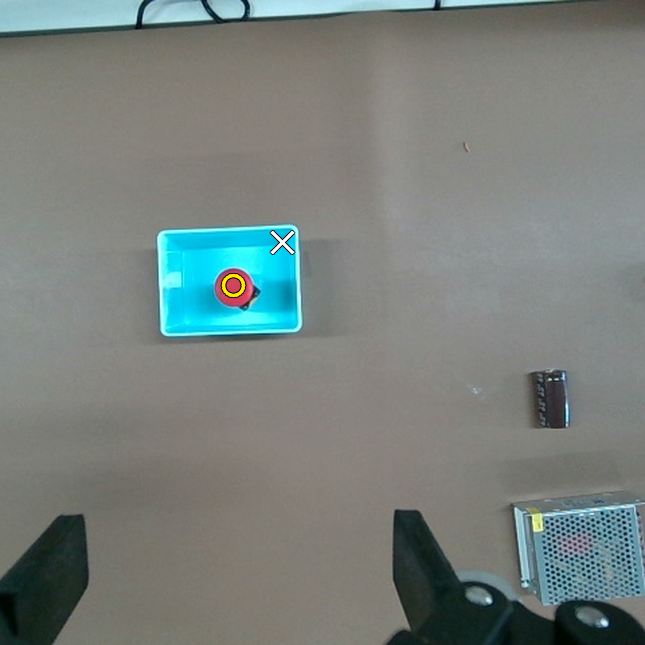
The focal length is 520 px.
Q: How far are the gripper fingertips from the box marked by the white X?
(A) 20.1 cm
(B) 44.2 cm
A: (B) 44.2 cm
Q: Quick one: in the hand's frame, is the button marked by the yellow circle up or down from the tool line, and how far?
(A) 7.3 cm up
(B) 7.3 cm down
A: (A) 7.3 cm up
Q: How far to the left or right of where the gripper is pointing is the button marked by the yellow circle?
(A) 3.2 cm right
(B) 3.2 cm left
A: (B) 3.2 cm left
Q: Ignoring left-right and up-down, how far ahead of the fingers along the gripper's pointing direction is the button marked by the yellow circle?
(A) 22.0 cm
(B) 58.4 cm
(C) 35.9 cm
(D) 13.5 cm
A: (C) 35.9 cm
